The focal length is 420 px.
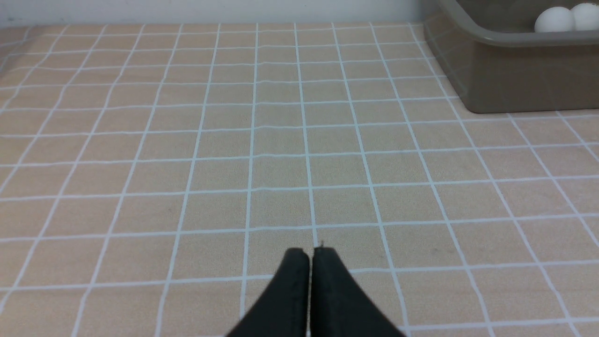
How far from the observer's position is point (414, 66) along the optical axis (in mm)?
454

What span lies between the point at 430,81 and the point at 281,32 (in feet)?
0.614

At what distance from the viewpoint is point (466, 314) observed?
246mm

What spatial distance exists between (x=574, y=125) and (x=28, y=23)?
23.62 inches

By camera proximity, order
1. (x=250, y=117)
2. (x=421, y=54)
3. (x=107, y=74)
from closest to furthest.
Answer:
(x=250, y=117)
(x=107, y=74)
(x=421, y=54)

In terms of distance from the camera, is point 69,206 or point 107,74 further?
point 107,74

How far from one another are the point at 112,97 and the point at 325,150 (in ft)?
0.685

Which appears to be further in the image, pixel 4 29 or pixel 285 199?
pixel 4 29

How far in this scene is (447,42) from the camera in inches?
15.95

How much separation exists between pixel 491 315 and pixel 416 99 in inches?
8.80

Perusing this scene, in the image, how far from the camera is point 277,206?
0.304 meters

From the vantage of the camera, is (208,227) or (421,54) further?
(421,54)

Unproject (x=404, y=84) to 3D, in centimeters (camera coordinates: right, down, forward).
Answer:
(10.4, -9.1, 42.7)

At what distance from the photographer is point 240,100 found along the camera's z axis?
1.312 feet

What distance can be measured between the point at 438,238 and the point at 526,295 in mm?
60

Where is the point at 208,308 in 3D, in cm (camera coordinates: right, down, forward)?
(-5.4, 7.8, 24.5)

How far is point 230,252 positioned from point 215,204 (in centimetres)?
4.4

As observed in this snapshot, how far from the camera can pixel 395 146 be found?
355 millimetres

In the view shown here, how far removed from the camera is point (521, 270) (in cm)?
26.8

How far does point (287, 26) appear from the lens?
51.9cm

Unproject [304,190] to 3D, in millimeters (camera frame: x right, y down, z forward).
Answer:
(3, 12, 316)

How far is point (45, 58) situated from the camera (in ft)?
1.458

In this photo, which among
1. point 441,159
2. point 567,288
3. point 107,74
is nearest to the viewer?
point 567,288
